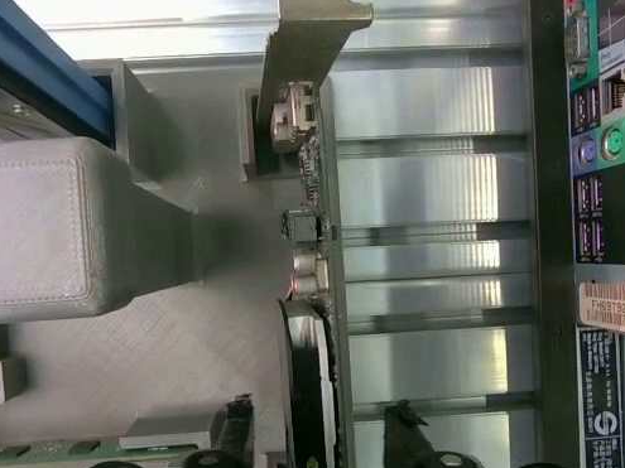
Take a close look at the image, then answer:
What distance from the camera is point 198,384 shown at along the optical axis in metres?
0.212

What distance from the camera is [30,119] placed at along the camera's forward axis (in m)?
0.138

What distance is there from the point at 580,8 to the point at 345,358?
0.171m

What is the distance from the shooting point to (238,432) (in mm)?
120

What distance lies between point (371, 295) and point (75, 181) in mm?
167

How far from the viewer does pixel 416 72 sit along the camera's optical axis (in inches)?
9.07

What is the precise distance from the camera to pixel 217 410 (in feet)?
0.694

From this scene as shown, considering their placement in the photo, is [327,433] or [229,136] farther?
[229,136]

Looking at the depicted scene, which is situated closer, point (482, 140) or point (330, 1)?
point (330, 1)

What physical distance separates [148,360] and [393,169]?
13.7cm

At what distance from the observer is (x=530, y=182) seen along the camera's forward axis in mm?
218

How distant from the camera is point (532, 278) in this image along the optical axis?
0.223 meters

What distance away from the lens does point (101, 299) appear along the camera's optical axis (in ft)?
0.248

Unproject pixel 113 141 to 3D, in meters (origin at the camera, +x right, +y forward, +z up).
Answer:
(-0.071, 0.177, 0.033)

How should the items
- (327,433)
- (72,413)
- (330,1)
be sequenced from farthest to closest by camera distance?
(72,413) > (327,433) > (330,1)

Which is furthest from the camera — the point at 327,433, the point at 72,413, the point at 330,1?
the point at 72,413

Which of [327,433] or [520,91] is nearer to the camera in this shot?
[327,433]

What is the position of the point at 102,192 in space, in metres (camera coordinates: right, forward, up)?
(-0.033, 0.078, 0.007)

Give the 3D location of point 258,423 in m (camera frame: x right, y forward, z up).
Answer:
(-0.024, 0.213, -0.083)

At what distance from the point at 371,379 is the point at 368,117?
0.118 meters

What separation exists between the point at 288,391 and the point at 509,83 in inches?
6.88

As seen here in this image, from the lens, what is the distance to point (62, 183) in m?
0.074
